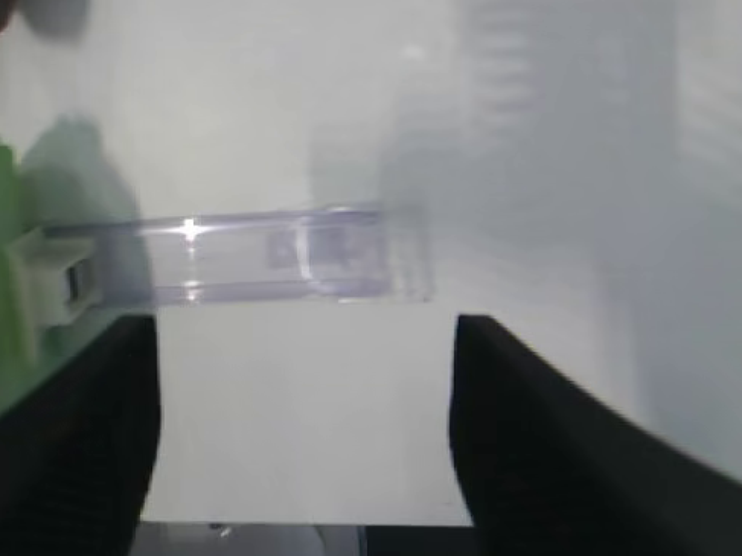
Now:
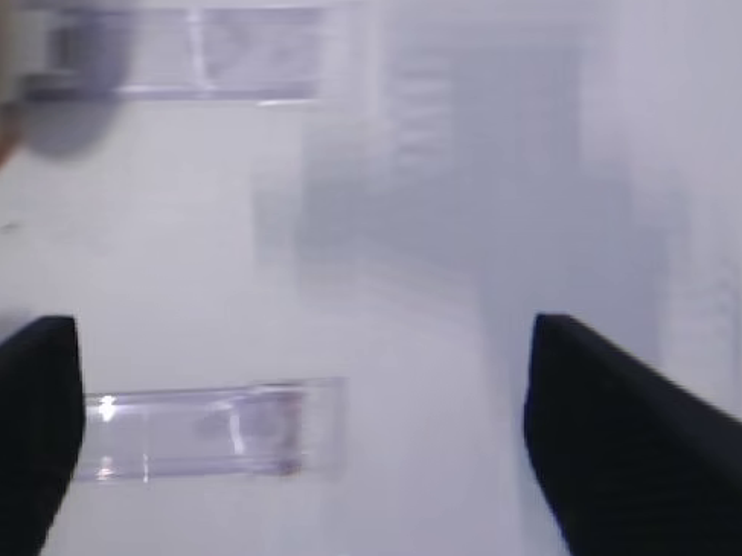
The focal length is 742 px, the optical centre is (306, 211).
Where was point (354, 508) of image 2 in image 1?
[433, 0]
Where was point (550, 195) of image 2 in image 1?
out of view
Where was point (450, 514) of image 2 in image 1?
[547, 5]
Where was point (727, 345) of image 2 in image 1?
out of view
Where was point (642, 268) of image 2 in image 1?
out of view
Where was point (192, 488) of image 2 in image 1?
out of view
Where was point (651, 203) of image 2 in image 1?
out of view
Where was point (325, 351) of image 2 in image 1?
out of view
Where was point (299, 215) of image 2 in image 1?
out of view
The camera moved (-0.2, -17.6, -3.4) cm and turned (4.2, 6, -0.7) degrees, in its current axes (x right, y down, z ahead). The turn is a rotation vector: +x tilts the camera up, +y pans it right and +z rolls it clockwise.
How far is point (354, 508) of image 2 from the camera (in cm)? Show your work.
Same point in image 1: (433, 0)
Lens distortion: small
Corrected for the turn = (433, 0) rotated by (-4.2, -6, 0.7) degrees = (355, 61)
Parallax in y = 61 - 508 = -447 px
Pixels from centre = 61 - 211 = -150 px
Depth = (focal length * move down - pixels from centre * move ahead) / parallax = (742 * (-17.6) - (-150) * (-3.4)) / (-447) = (-13059.2 - 510) / (-447) = -13569.2 / (-447) = 30.4 cm
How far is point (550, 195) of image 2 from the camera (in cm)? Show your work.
Same point in image 1: out of view, so can't triangulate
Estimated depth ≈ 29.3 cm
